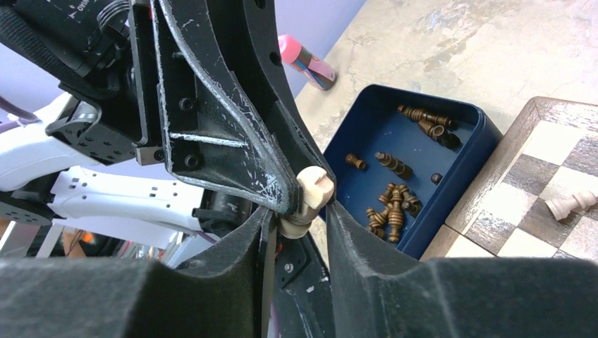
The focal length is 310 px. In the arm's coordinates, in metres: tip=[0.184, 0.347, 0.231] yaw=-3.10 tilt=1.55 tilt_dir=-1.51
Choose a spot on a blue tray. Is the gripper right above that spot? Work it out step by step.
Blue tray: pixel (374, 130)
Going straight down, the gripper lands at: (301, 205)
Gap right in the image: about -0.071 m (measured in the arm's xy plane; from this camera angle, the point appears right of the landing spot)
Gap up in the image: about 0.241 m
Image right, in the arm's axes = (cos(yaw), sin(yaw)) = (cos(-3.10), sin(-3.10)) = (-0.999, -0.042)
Image up, in the arm's axes = (-sin(yaw), cos(yaw)) = (0.042, -0.999)
Move = gap right * image right + gap up * image up = -0.071 * (-0.999, -0.042) + 0.241 * (0.042, -0.999) = (0.081, -0.238) m
Goal = tip + move = (0.184, 0.347) + (0.081, -0.238) = (0.265, 0.109) m
Length of the move = sqrt(0.081^2 + (-0.238)^2) = 0.251 m
Lined up (within 0.02 m)? 0.251 >= 0.02, so no
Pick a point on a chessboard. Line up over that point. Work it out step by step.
Chessboard: pixel (541, 168)
Going straight down, the gripper lands at: (301, 205)
Gap right in the image: about 0.080 m
Gap up in the image: about 0.077 m
Image right, in the arm's axes = (cos(yaw), sin(yaw)) = (cos(-3.10), sin(-3.10)) = (-0.999, -0.042)
Image up, in the arm's axes = (-sin(yaw), cos(yaw)) = (0.042, -0.999)
Move = gap right * image right + gap up * image up = 0.080 * (-0.999, -0.042) + 0.077 * (0.042, -0.999) = (-0.077, -0.080) m
Goal = tip + move = (0.184, 0.347) + (-0.077, -0.080) = (0.107, 0.267) m
Length of the move = sqrt((-0.077)^2 + (-0.080)^2) = 0.111 m
Lined up to begin with (within 0.02 m)? 0.111 >= 0.02, so no
